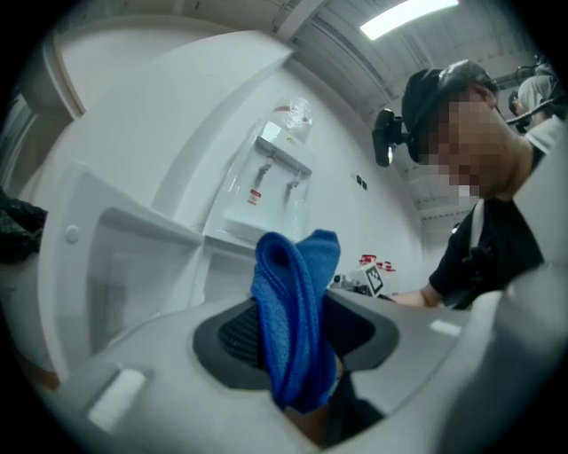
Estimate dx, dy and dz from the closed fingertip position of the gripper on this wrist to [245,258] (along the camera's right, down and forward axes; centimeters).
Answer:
(-13.4, 4.2, 25.9)

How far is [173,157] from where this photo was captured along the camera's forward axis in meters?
0.283

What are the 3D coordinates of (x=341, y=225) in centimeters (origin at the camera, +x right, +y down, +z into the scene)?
(41.4, 0.1, 102.5)

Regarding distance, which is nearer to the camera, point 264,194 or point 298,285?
point 298,285

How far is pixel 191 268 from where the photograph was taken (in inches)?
9.88

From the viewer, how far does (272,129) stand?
41.7cm

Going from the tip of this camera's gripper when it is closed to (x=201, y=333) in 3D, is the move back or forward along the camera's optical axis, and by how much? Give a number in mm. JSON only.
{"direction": "back", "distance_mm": 71}

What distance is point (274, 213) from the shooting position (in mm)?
426

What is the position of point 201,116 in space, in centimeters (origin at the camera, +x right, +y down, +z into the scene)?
(-29.9, -37.1, 32.9)

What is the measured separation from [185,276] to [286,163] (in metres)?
0.468

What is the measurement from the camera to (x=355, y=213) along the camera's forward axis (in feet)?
3.844

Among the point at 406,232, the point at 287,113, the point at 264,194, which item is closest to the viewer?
the point at 264,194

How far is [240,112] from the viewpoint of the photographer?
66.9 centimetres

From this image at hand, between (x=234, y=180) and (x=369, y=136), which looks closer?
(x=234, y=180)

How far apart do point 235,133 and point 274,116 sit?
0.842 ft

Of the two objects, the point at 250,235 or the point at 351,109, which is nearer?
the point at 250,235

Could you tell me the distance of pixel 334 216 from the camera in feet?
3.251

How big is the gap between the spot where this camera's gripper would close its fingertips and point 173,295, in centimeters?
29.6

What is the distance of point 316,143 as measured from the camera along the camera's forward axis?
1006mm

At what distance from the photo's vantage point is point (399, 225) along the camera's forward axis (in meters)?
1.990

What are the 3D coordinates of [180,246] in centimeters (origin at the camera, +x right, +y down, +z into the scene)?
(-21.6, 4.3, 22.1)

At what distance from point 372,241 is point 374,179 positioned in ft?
2.927

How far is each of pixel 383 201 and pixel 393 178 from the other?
1.060 metres

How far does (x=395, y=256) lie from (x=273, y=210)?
7.116 feet

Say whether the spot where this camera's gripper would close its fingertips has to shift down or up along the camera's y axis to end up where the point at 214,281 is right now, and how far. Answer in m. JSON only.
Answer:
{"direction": "down", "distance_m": 0.122}

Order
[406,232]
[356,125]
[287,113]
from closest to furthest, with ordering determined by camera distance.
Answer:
[287,113] < [356,125] < [406,232]

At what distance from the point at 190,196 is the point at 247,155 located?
0.348 meters
